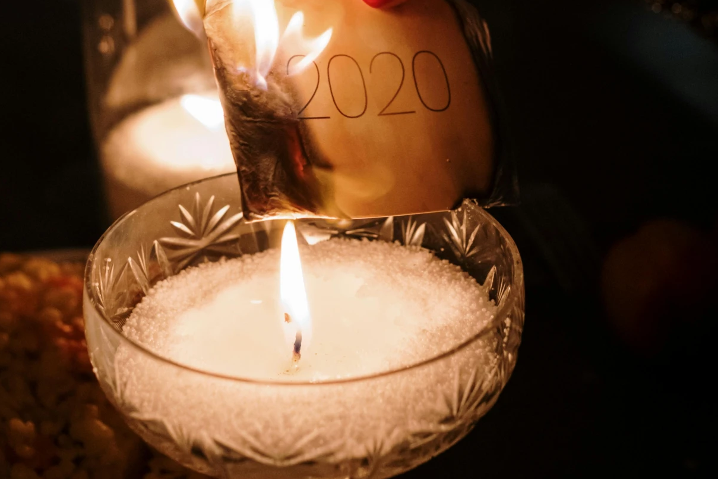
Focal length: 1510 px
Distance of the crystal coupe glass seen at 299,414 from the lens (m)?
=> 0.283 m
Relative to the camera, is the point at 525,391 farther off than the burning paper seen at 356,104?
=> yep
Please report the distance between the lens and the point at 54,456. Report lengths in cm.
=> 37.0 cm
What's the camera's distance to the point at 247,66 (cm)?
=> 32.4 cm
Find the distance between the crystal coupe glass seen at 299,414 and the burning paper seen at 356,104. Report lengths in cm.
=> 7.1 cm
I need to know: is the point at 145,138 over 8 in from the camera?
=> yep
